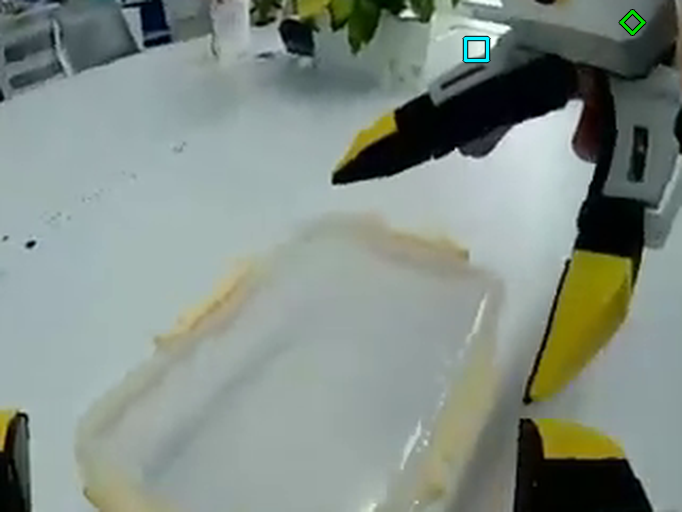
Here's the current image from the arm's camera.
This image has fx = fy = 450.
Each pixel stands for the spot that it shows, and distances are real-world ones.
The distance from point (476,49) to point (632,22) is 103.8 centimetres.
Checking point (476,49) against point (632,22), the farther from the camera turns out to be point (476,49).
